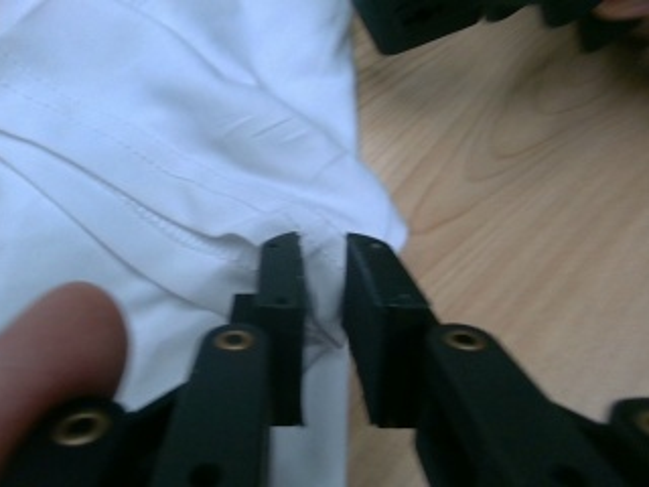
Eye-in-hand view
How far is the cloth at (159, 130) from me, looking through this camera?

about 114 millimeters

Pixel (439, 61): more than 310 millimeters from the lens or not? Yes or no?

no

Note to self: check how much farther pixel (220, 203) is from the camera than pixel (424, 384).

about 32 millimeters

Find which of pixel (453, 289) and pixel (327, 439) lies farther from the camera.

pixel (453, 289)

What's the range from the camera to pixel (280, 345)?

about 75 millimeters

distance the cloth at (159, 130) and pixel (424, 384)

about 90 millimeters

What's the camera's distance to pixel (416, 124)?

about 164 millimeters

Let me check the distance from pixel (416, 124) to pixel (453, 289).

about 64 millimeters

